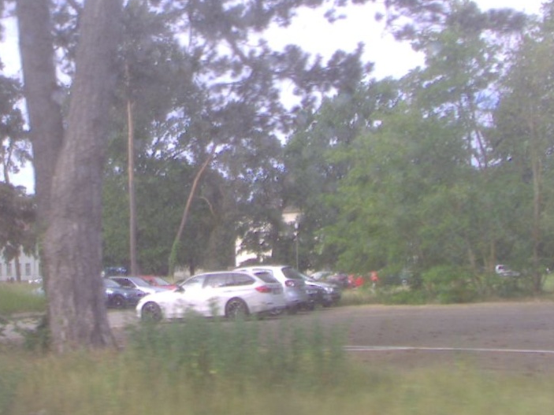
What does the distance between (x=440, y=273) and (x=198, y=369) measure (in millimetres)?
20784

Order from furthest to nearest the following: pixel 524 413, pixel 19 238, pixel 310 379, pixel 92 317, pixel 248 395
pixel 19 238, pixel 92 317, pixel 310 379, pixel 248 395, pixel 524 413

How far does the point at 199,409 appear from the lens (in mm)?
6095

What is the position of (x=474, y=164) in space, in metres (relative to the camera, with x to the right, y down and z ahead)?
(7.07, -1.43, 30.43)

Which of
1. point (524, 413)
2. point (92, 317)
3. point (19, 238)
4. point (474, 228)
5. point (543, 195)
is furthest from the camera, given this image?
point (19, 238)

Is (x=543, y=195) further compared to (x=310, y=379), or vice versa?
(x=543, y=195)

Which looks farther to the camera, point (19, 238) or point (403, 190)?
point (19, 238)

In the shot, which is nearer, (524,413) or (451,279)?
(524,413)

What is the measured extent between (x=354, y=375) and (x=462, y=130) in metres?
21.3

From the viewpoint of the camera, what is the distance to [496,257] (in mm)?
29152

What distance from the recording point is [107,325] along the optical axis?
370 inches

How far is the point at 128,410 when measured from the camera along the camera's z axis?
6091 millimetres

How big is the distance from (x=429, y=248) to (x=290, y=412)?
24391mm

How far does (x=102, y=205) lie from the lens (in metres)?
9.73

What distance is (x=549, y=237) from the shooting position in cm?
2881

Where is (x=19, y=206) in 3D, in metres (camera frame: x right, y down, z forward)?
(-12.10, -0.11, 35.25)

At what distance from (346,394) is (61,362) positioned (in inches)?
126

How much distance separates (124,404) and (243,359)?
1346mm

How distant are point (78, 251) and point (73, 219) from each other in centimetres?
39

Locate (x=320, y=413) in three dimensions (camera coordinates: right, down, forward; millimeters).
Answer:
(320, 1503, 5888)

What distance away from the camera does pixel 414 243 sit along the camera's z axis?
3068 cm

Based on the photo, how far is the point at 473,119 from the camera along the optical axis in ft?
96.1

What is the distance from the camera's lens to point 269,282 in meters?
22.1
